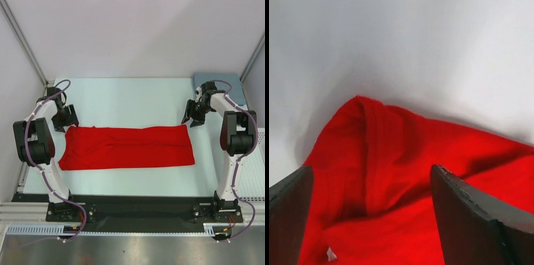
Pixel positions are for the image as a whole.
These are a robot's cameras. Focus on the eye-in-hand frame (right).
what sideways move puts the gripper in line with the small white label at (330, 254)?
1.2 in left

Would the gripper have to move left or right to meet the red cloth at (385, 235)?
right

